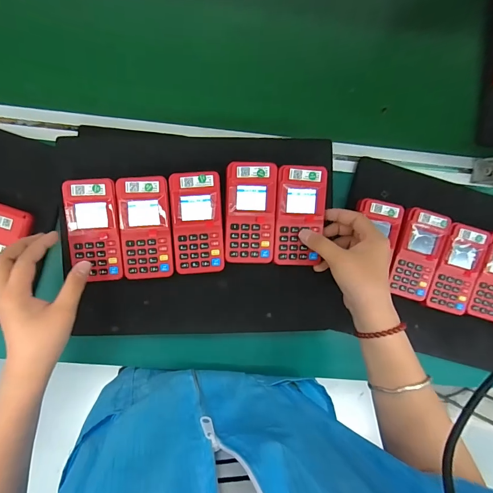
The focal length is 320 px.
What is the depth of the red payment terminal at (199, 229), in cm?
40.1
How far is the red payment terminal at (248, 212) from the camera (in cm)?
40.1
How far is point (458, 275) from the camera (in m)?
0.442
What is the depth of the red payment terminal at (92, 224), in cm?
39.6
